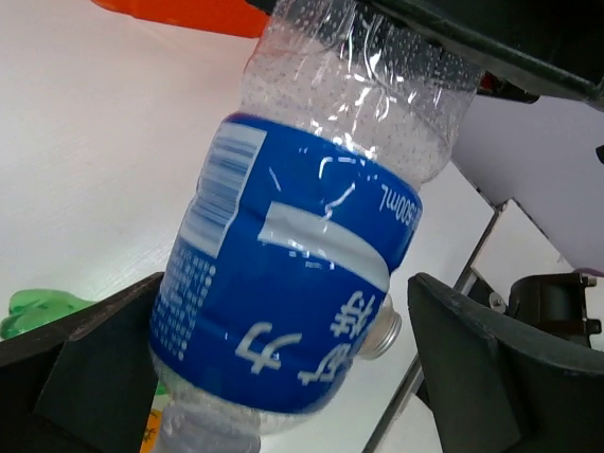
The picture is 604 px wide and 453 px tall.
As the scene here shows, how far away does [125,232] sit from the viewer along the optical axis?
344 mm

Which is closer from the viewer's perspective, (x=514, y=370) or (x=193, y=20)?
(x=514, y=370)

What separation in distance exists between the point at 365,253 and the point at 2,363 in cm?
7.6

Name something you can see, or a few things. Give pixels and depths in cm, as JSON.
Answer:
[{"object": "blue label", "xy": [295, 293], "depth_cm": 9.6}, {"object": "green bottle", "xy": [33, 311], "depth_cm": 24.9}]

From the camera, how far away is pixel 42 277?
30.1 centimetres

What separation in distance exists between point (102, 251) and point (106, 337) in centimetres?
25.5

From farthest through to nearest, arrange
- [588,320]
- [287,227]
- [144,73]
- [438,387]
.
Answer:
[144,73] → [588,320] → [438,387] → [287,227]

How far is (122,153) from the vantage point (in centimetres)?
37.3

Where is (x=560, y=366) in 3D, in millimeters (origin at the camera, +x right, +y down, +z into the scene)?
(41, 22, 64)

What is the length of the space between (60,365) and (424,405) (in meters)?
0.404

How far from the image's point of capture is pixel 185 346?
0.101 meters

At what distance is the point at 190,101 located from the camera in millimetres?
436

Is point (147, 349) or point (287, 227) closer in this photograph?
point (287, 227)

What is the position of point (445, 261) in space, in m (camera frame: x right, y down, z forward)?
(0.183, 0.045, 0.524)

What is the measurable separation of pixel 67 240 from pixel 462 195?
1.664 ft

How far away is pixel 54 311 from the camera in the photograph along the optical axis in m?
0.253

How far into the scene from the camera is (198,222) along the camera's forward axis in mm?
105

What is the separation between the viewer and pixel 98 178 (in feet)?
1.156
